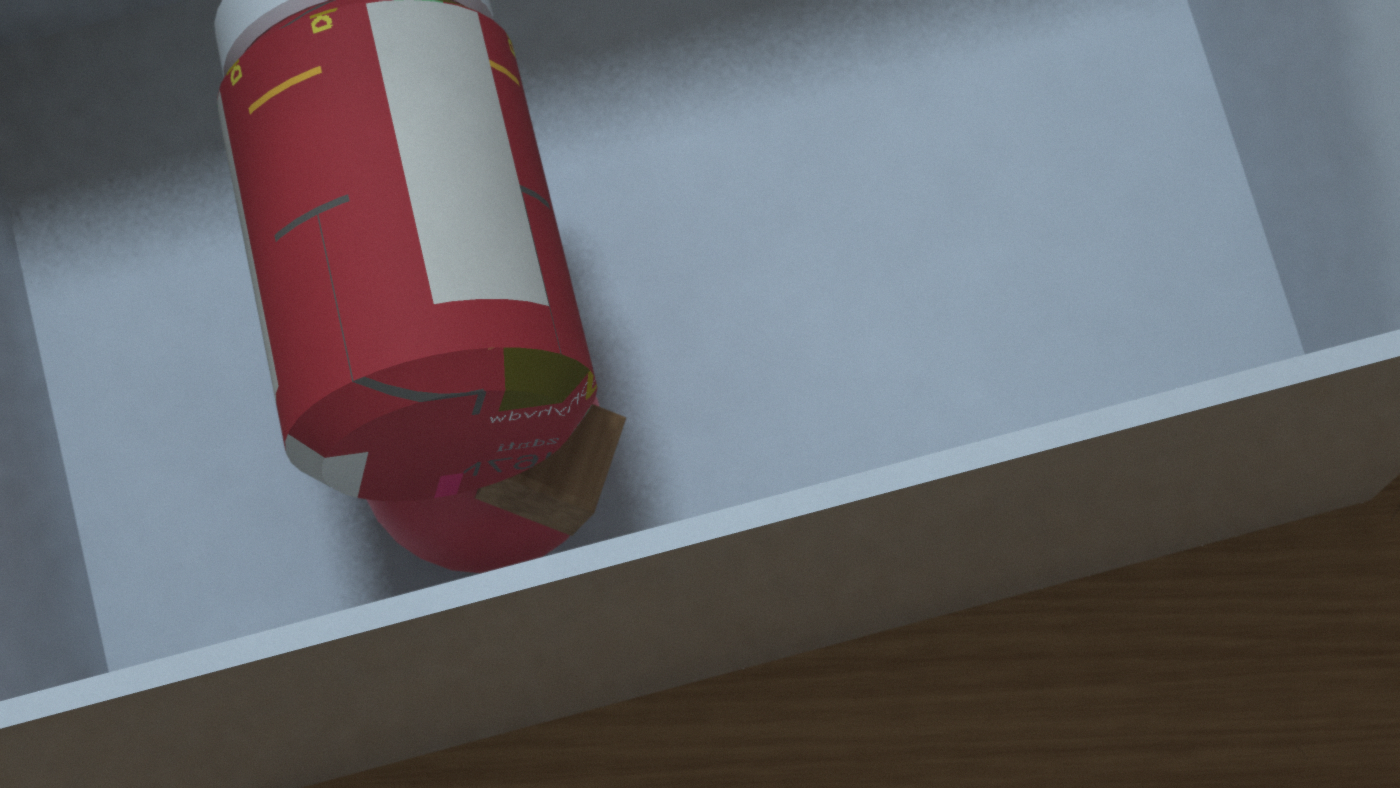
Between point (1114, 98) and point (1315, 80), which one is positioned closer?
point (1315, 80)

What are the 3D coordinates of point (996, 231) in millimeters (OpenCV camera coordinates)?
(71, -39, 654)

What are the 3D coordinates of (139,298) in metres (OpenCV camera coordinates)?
(-0.135, -0.023, 0.654)

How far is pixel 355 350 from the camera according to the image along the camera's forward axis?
1.669 ft

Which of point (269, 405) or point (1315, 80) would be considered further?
point (269, 405)

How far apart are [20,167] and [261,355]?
0.077 metres

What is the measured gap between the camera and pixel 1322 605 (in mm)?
635

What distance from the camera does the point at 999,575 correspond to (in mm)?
599

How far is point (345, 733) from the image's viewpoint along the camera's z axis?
22.36 inches

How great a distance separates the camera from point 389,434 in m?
0.519

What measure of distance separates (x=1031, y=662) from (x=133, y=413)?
220mm

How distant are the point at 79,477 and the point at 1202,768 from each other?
271 millimetres

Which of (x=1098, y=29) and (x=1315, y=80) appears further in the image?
(x=1098, y=29)

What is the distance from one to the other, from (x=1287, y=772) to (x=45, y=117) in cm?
33.5

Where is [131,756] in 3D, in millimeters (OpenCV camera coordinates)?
(-110, 70, 525)

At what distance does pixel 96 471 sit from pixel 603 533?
0.121 metres

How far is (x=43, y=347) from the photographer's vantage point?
2.136 feet

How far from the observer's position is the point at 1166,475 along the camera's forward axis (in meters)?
0.530

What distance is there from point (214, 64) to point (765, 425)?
0.534 ft

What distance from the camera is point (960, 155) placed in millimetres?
659

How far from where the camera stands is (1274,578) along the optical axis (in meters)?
0.636
